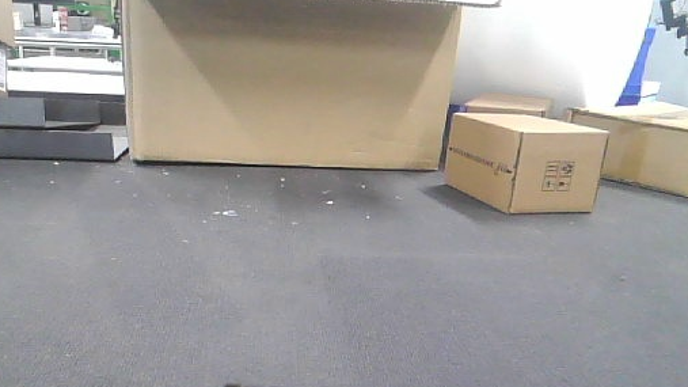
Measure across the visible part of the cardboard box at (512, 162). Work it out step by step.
True span ~ 18.8 cm
Edge pixels: (447, 150), (598, 179)
Span in the image = sqrt((598 - 447)**2 + (179 - 150)**2) = 154 px
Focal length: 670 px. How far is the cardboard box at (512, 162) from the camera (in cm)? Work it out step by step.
Distance = focal length * true span / span in the image = 670 * 18.8 / 154 = 81.8 cm
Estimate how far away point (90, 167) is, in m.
0.885
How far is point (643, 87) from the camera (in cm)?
164.6
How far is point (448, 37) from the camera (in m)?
0.918
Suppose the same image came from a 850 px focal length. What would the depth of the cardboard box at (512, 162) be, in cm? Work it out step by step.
Distance = focal length * true span / span in the image = 850 * 18.8 / 154 = 103.8 cm
